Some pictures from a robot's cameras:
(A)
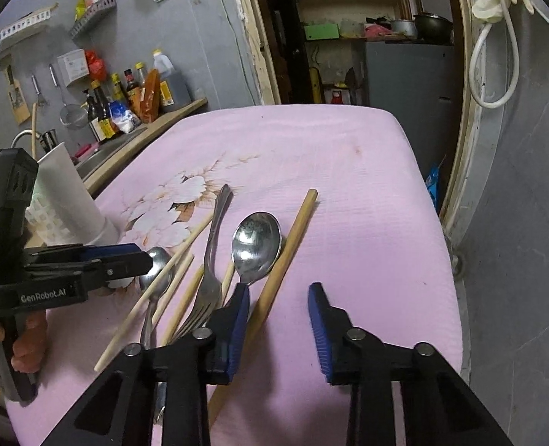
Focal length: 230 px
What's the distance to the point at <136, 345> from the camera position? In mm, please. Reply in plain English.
As far as I can tell, the point at <136, 345> is 63 mm from the camera.
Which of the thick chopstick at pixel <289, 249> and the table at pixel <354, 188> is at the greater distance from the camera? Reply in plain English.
Between the table at pixel <354, 188> and the thick chopstick at pixel <289, 249>, the one that lies farther from the camera is the table.
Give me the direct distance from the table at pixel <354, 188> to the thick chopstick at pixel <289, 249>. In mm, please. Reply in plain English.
In the real scene, the table at pixel <354, 188> and the thick chopstick at pixel <289, 249> are separated by 86 mm, point to point.
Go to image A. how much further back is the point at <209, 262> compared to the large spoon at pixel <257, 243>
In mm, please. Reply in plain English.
Along the optical axis, the point at <209, 262> is offset behind the large spoon at pixel <257, 243> by 23 mm.
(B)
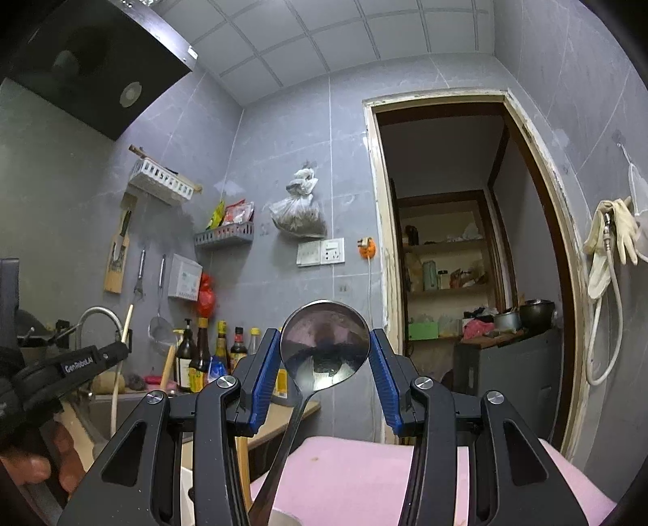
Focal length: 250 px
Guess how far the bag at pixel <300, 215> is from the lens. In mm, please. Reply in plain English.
The bag at pixel <300, 215> has a depth from the camera of 815 mm.
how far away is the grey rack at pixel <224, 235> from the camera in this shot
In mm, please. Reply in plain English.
The distance between the lens and the grey rack at pixel <224, 235> is 904 mm.
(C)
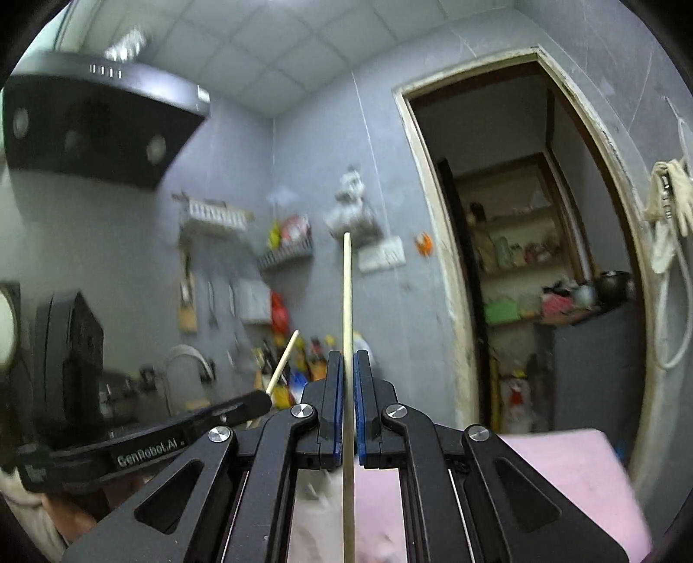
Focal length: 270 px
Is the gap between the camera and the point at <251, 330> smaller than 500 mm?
Nope
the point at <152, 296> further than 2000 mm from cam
Nope
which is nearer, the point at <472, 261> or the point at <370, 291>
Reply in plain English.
Looking at the point at <472, 261> and the point at <370, 291>, the camera sits closer to the point at <370, 291>.
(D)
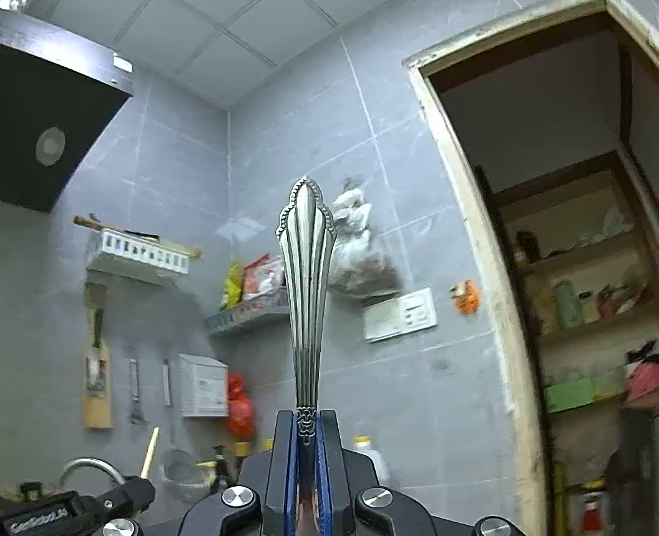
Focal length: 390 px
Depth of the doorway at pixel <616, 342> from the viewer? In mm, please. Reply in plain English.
As far as I can tell, the doorway at pixel <616, 342> is 1539 mm from the camera.
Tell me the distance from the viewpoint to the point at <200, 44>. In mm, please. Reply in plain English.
The photo places the point at <200, 44> at a depth of 1194 mm.
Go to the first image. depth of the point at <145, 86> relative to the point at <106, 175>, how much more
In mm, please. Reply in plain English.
The additional distance from the camera to the point at <145, 86>, beyond the point at <106, 175>, is 202 mm.
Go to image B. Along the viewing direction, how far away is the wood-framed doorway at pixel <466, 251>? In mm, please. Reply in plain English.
The distance between the lens and the wood-framed doorway at pixel <466, 251> is 1882 mm.
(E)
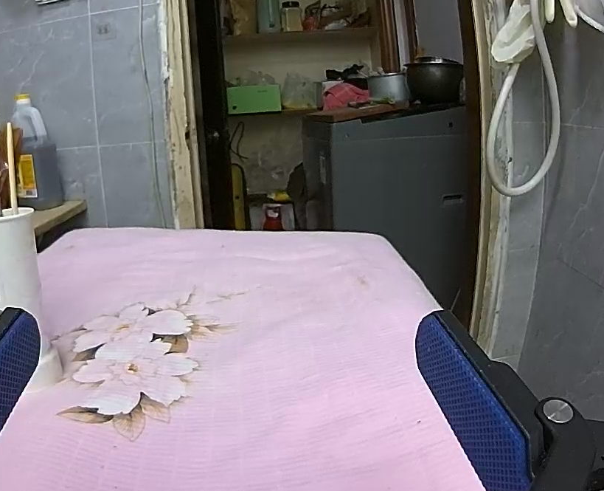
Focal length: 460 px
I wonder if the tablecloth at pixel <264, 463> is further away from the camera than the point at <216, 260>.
Nope
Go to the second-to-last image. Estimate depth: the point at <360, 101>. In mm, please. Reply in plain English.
The estimated depth of the point at <360, 101> from the camera is 1095 mm.
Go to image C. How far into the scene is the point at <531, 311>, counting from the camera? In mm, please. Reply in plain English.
Seen from the camera, the point at <531, 311> lies at a depth of 1577 mm.
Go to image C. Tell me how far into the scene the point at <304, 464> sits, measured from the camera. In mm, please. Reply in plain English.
The scene depth at the point at <304, 464> is 64 mm.
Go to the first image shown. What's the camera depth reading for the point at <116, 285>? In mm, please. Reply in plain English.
The photo places the point at <116, 285> at a depth of 168 mm.
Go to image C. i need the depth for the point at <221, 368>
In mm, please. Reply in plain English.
The z-distance from the camera to the point at <221, 368> is 894 mm.
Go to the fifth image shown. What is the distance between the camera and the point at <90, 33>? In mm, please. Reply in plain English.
The point at <90, 33> lies at roughly 819 mm from the camera.
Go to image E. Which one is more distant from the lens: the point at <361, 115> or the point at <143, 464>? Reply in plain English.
From the camera's viewpoint, the farther of the point at <361, 115> and the point at <143, 464> is the point at <361, 115>.
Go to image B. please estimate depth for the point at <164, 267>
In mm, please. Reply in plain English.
The point at <164, 267> sits 812 mm from the camera.
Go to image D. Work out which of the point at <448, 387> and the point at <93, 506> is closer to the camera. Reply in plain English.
In the depth comparison of the point at <448, 387> and the point at <93, 506>, the closer one is the point at <93, 506>.
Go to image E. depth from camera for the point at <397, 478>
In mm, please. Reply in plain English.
The point at <397, 478> has a depth from the camera of 211 mm.
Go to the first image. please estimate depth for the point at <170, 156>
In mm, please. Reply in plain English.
The estimated depth of the point at <170, 156> from the camera is 350 mm.
